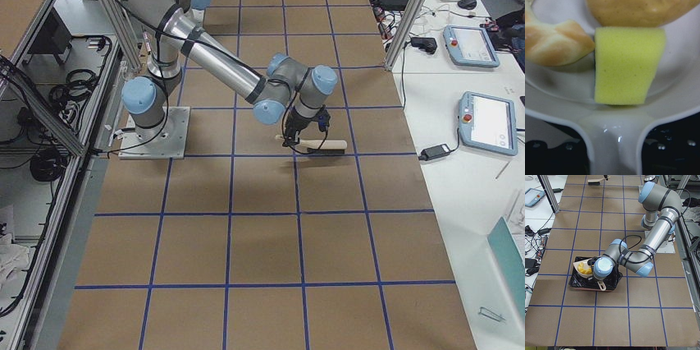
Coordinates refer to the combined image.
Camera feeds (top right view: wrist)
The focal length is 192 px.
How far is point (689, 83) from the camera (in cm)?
15.8
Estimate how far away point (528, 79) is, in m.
0.167
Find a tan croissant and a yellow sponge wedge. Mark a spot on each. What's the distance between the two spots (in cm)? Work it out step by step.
Tan croissant: pixel (536, 35), depth ≈ 14.4 cm
Yellow sponge wedge: pixel (627, 64), depth ≈ 14.2 cm
Gap in the image plane ≈ 7.1 cm
Depth gap = 14.4 - 14.2 = 0.2 cm
Distance = sqrt(gap in the image plane^2 + depth gap^2) = sqrt(7.1^2 + 0.2^2) = 7.1 cm
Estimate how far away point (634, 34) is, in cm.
13.9
